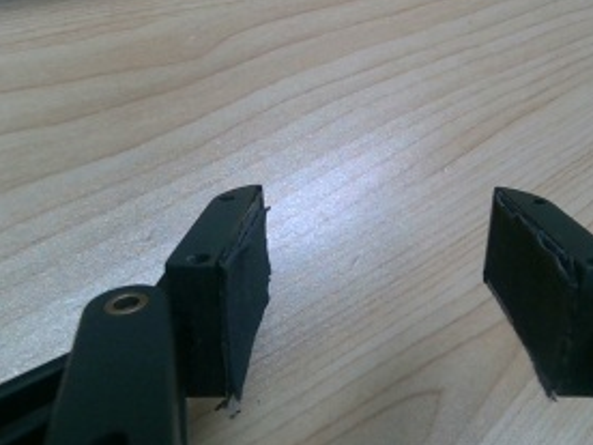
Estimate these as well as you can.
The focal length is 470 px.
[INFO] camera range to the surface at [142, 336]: 7 cm
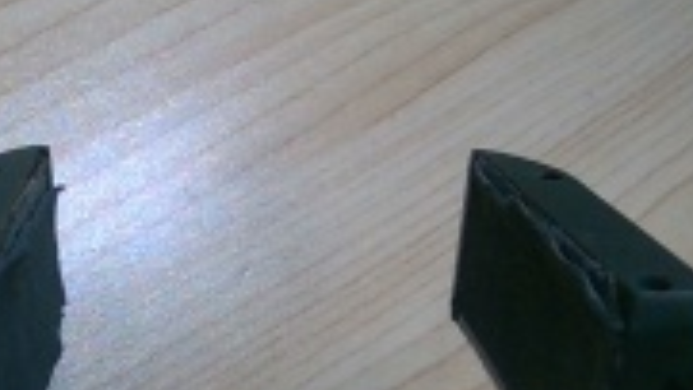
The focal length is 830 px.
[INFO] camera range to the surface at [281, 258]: 14 cm
